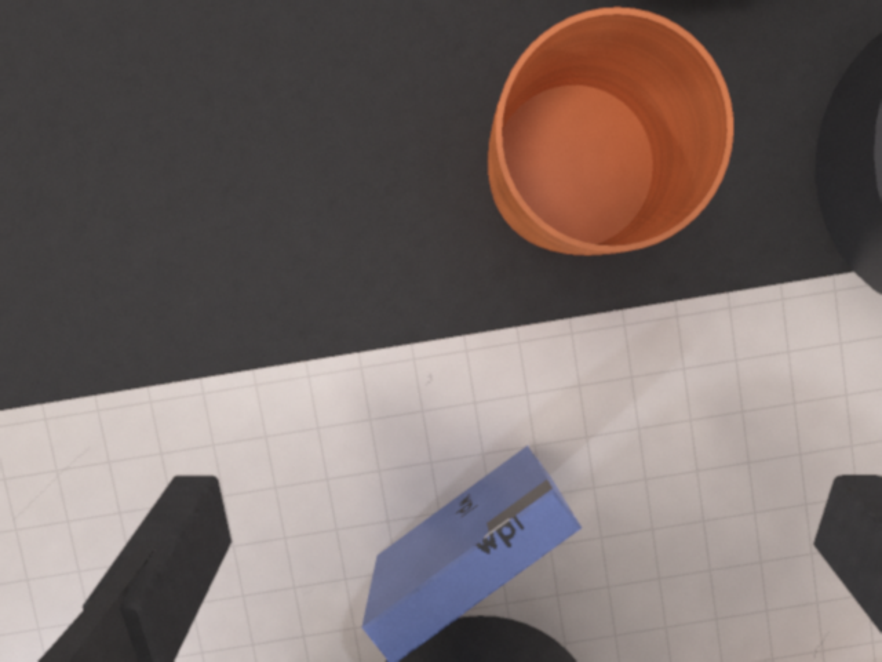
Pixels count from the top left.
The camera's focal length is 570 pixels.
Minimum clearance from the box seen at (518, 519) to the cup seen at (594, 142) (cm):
6.0
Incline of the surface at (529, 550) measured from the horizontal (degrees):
0
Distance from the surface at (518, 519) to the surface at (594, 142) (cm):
11.2
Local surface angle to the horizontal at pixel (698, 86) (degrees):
89
